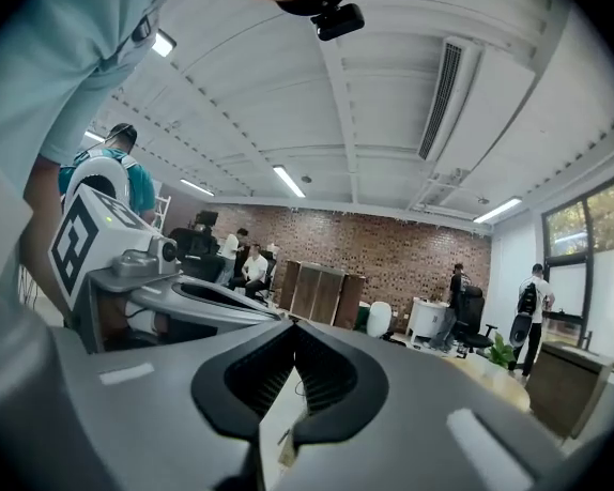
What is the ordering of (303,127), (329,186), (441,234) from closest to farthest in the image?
(303,127)
(441,234)
(329,186)

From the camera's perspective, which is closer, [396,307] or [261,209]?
[396,307]

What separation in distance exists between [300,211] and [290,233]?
0.65 meters

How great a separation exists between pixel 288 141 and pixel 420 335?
14.635ft

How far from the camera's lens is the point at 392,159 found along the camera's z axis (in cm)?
242.5

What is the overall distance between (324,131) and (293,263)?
222.9 cm

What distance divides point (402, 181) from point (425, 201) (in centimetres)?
65.0

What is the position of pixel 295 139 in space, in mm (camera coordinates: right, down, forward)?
(-176, -1868, 2566)

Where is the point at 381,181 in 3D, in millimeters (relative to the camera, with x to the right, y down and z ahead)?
(1617, -1381, 3247)

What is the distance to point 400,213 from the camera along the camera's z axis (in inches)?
133.47

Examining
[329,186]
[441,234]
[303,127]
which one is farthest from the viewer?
[329,186]

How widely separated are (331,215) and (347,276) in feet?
6.28

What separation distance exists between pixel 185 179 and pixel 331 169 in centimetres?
462.4

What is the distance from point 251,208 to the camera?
187.80 inches

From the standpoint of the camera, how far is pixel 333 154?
2788 millimetres

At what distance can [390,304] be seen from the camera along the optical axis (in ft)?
10.70

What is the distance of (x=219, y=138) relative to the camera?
279.3cm

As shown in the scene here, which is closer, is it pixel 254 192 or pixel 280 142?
pixel 280 142

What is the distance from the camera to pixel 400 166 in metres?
2.51

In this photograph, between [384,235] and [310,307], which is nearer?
[310,307]

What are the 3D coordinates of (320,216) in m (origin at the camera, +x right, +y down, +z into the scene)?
(0.337, -0.723, 4.025)

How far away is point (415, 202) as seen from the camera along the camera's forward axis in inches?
119.03

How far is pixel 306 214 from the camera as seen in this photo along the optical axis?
4150 millimetres
